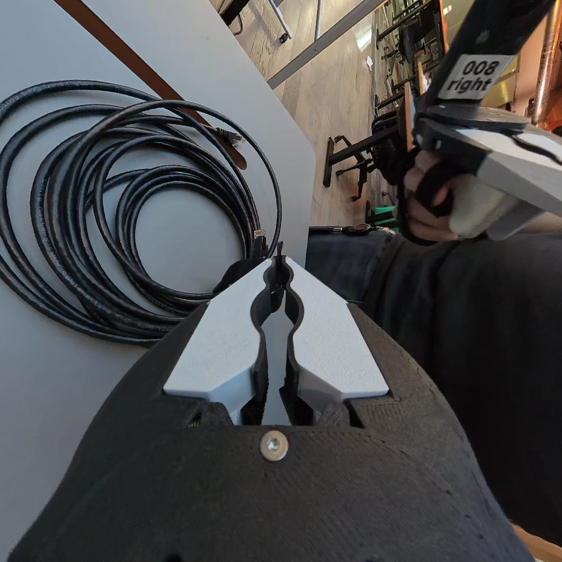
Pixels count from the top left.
Measured from the camera, the closer of the spot at pixel (347, 448) and the spot at pixel (478, 343) is the spot at pixel (347, 448).
Measured from the camera, the closer of the spot at pixel (357, 206) and the spot at pixel (23, 285) is the spot at pixel (23, 285).
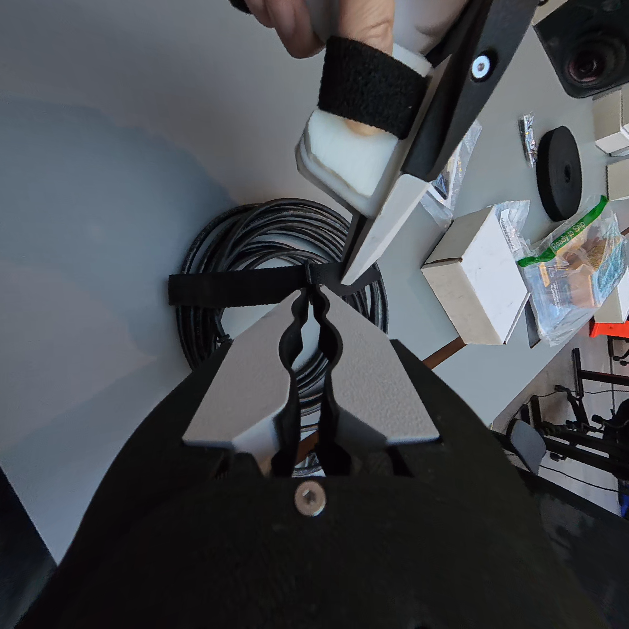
Measured from the camera, the closer of the spot at pixel (515, 178) and the spot at pixel (174, 76) is the spot at pixel (174, 76).
Measured from the camera, the closer of the spot at pixel (251, 7) and the spot at pixel (560, 290) is the spot at pixel (251, 7).
